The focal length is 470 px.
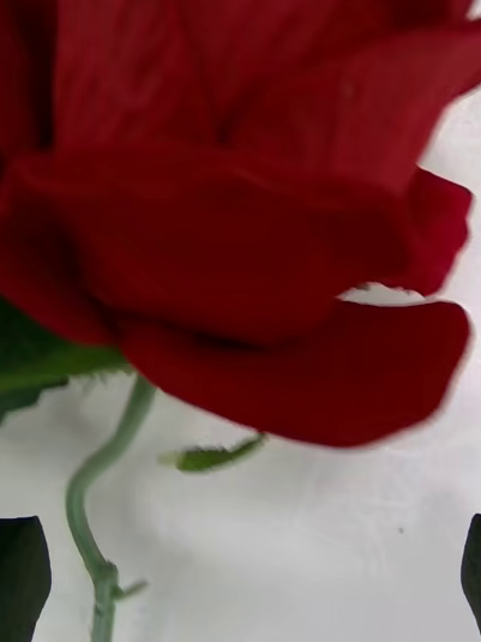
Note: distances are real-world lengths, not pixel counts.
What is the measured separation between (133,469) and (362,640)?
9.7cm

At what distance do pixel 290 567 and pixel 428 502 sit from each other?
0.047 meters

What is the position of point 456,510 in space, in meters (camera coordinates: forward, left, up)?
(0.142, -0.065, -0.057)

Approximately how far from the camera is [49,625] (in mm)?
159

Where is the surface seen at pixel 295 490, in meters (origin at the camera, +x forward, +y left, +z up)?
(0.140, -0.016, -0.049)

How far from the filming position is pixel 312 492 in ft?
0.461

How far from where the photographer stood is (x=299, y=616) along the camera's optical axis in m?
0.156

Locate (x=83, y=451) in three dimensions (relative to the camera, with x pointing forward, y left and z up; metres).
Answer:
(0.137, 0.045, -0.037)

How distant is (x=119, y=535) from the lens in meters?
0.146

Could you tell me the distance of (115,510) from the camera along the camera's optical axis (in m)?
0.143

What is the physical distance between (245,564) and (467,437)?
0.254ft

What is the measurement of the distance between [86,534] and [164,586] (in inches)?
1.18

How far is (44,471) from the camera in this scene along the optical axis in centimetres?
13.9

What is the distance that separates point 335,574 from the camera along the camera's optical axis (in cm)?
15.0

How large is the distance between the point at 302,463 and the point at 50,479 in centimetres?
7.4

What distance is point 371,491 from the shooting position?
140 millimetres

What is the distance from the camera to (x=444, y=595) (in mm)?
153
